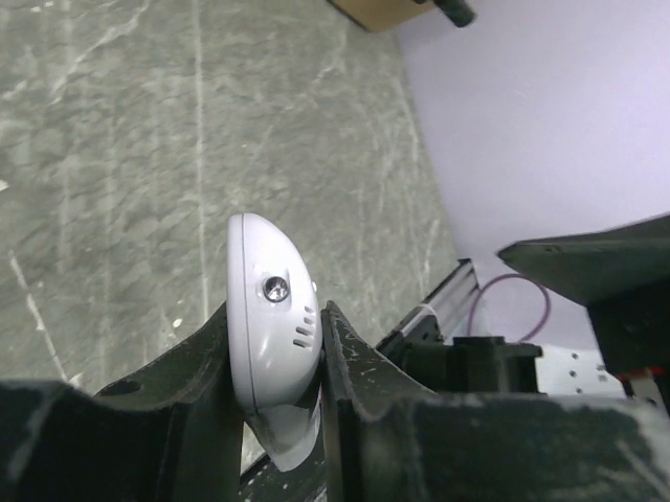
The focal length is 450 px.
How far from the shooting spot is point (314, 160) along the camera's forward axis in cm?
48.7

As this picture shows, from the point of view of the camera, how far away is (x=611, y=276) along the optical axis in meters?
0.214

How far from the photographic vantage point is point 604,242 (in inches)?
7.78

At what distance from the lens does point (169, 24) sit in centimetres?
36.0

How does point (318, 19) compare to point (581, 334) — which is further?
point (581, 334)

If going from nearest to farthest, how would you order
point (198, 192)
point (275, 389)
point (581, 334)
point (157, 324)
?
point (275, 389) < point (157, 324) < point (198, 192) < point (581, 334)

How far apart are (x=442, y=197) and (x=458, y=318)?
7.90 inches

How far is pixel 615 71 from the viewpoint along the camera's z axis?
58.8cm

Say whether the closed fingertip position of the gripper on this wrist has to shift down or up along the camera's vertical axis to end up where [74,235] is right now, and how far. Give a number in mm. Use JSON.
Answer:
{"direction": "up", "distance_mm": 28}

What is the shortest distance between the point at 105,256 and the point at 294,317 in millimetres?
245

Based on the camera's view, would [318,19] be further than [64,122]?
Yes

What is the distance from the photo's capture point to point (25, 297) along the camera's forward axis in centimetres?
25.0

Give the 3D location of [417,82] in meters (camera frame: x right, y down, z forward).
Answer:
(0.129, -0.267, 0.723)

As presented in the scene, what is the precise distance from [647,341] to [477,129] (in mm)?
535

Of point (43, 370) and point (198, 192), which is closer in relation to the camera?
point (43, 370)

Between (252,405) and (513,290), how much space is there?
2.409 ft

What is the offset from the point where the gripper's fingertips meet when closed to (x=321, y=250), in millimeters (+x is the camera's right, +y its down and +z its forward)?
(1, -19, 325)

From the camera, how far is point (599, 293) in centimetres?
22.6

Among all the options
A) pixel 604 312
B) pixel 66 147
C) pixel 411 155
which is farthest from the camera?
pixel 411 155

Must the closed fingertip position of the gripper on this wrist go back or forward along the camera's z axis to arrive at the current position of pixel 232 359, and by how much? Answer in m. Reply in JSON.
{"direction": "back", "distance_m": 0.050}

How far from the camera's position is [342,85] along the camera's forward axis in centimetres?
55.2

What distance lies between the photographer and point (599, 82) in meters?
0.599

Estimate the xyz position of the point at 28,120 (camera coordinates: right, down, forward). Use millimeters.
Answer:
(-188, -80, 265)

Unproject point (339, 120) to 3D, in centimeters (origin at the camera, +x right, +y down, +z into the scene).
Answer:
(0.5, -15.3, 53.4)

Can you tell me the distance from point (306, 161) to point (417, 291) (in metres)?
0.256

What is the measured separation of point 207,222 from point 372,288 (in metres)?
0.240

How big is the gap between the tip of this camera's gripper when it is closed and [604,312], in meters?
0.171
